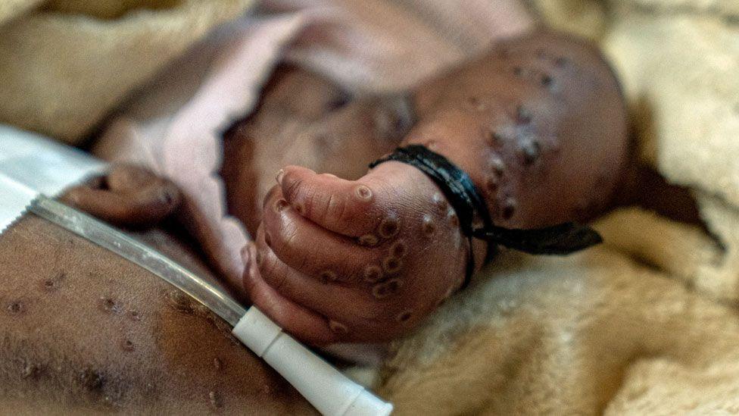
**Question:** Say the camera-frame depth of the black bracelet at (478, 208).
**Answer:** 207 millimetres

